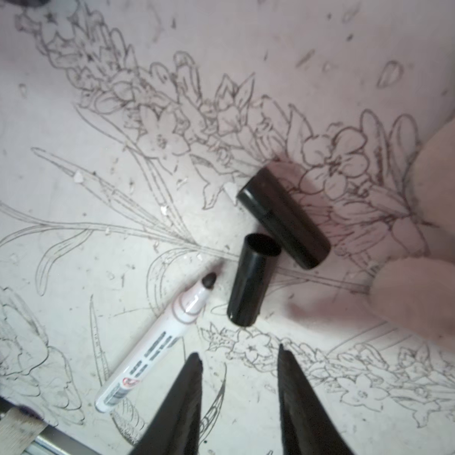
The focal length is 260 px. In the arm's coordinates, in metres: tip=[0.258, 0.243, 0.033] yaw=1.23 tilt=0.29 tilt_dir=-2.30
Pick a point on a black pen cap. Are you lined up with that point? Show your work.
Black pen cap: at (264, 196)
Where the gripper would land: (249, 322)
Gap right in the picture ≈ 0.007 m
Gap up in the picture ≈ 0.059 m
Picture right, in the arm's axes = (cos(yaw), sin(yaw)) = (cos(1.23), sin(1.23)) = (0.334, 0.942)
Picture up, in the arm's axes = (-sin(yaw), cos(yaw)) = (-0.942, 0.334)
Move = gap right × picture right + gap up × picture up = 0.007 × (0.334, 0.942) + 0.059 × (-0.942, 0.334) = (-0.053, 0.026) m
New position = tip + move = (0.258, 0.243) + (-0.053, 0.026) = (0.205, 0.269) m
Distance to move = √((-0.053)² + 0.026²) = 0.059 m
Lined up (within 0.02 m)? 0.059 ≥ 0.02, so no
